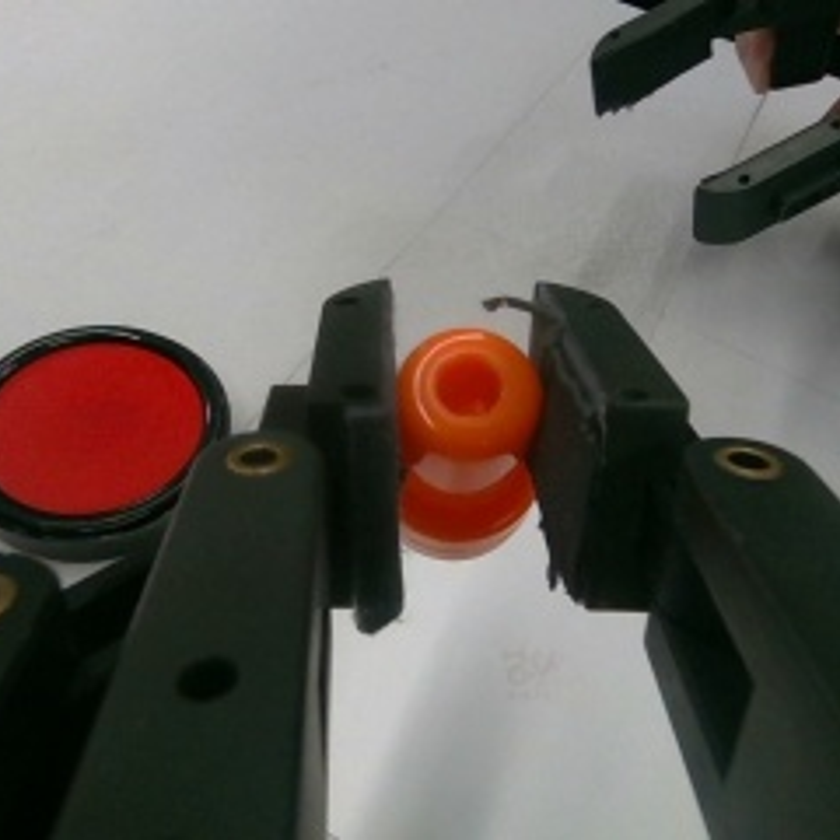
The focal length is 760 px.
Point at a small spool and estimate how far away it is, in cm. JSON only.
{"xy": [467, 376], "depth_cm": 10.5}
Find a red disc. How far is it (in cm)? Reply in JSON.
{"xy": [92, 418], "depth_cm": 19.7}
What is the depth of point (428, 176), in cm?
30.5
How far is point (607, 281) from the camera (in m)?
0.282
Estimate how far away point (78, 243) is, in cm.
25.2
